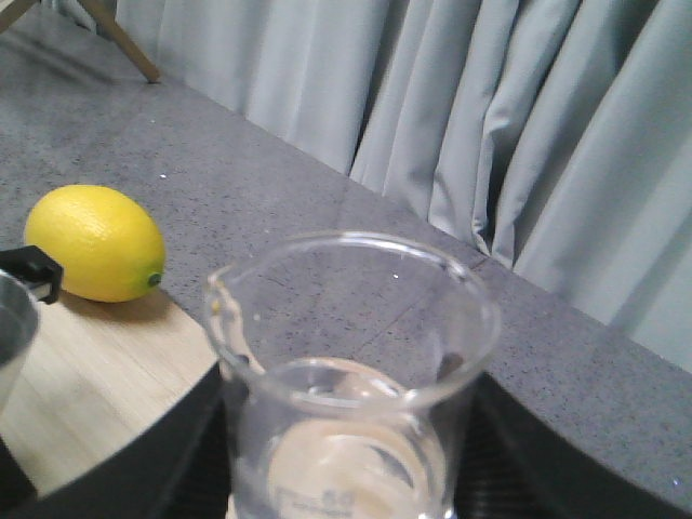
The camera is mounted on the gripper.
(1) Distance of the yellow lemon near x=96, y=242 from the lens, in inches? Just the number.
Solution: 11.5
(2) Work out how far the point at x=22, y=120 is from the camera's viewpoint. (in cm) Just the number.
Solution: 54.7
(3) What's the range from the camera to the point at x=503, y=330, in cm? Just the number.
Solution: 46.8
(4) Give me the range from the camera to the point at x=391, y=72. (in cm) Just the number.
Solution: 59.2
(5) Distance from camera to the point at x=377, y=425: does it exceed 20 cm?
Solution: no
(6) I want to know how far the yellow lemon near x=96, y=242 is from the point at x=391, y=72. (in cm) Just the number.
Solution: 40.2
